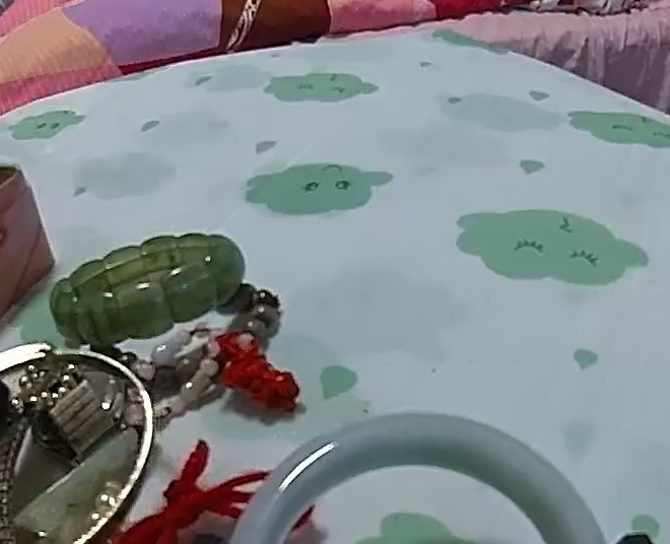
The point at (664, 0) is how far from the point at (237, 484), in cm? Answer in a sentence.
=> In the real scene, the point at (237, 484) and the point at (664, 0) are separated by 148.6 centimetres, point to point.
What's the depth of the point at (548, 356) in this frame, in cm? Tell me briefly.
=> The depth at the point at (548, 356) is 17.7 centimetres.
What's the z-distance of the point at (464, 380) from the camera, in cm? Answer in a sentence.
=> Measured from the camera, the point at (464, 380) is 17.5 centimetres away.
